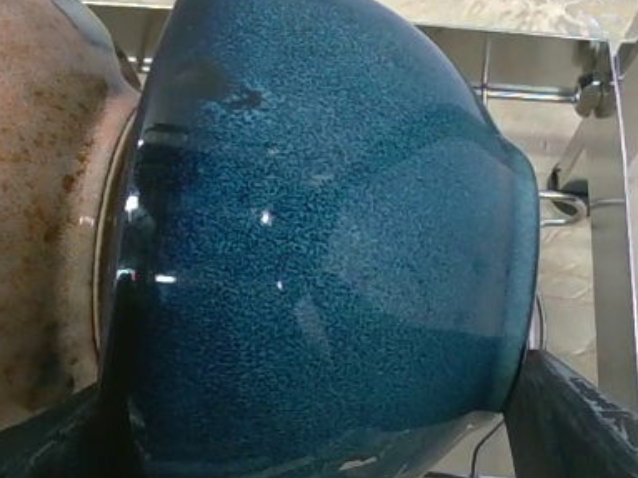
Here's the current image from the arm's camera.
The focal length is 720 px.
Question: the camera and the teal bowl @ (332, 230) more than 20 centimetres apart?
Answer: no

Question: Estimate how far from the lens the spot at (192, 237) is. Roughly is fine. Reply in plain English.
Answer: From the lens, the spot at (192, 237) is about 10 centimetres away.

Question: At what distance from the camera does the spot at (323, 443) appear? Roughly is fine. Reply in plain English.
Answer: The spot at (323, 443) lies at roughly 10 centimetres from the camera.

Question: need distance the teal bowl @ (332, 230) to the spot at (598, 465)
Roughly is fine. Reply in plain English.
Answer: Straight-line distance, the teal bowl @ (332, 230) to the spot at (598, 465): 5 centimetres.

Question: Distance, the spot at (227, 450) to the spot at (567, 415)? Roughly is fine. Reply in plain English.
Answer: The straight-line distance between the spot at (227, 450) and the spot at (567, 415) is 5 centimetres.

Question: At what distance from the camera does the spot at (395, 160) appear? Roughly is fine. Reply in plain English.
Answer: From the viewpoint of this photo, the spot at (395, 160) is 10 centimetres away.

Question: Estimate the camera's range to the spot at (372, 443). Roughly is fine. Reply in plain English.
Answer: The distance from the camera to the spot at (372, 443) is 10 centimetres.

